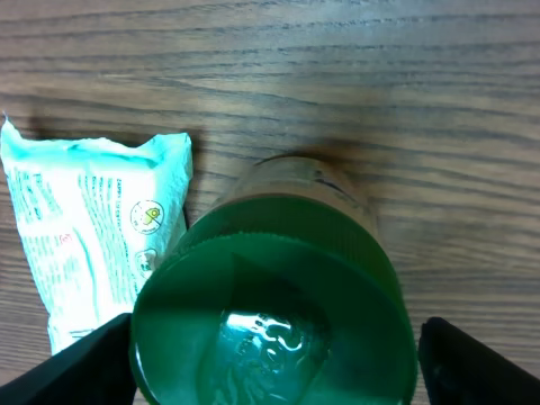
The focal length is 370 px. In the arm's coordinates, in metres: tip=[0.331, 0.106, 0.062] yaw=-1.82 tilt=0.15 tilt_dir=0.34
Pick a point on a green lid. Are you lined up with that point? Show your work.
Green lid: pixel (232, 307)
Going straight down, the gripper lands at: (299, 234)
Offset right in the image ≈ -0.010 m
Offset up in the image ≈ 0.016 m (measured parallel to the ground, though from here the point appears below the landing spot)
Image right, in the arm's axes = (cos(yaw), sin(yaw)) = (cos(-1.82), sin(-1.82)) = (-0.247, -0.969)
Image up, in the arm's axes = (-sin(yaw), cos(yaw)) = (0.969, -0.247)
Move = offset right · image right + offset up · image up = -0.010 · (-0.247, -0.969) + 0.016 · (0.969, -0.247) = (0.018, 0.006) m
New position = tip + move = (0.331, 0.106) + (0.018, 0.006) = (0.349, 0.112) m
Distance to move = √(0.018² + 0.006²) = 0.019 m
Lined up (within 0.02 m)? 0.019 < 0.02, so yes
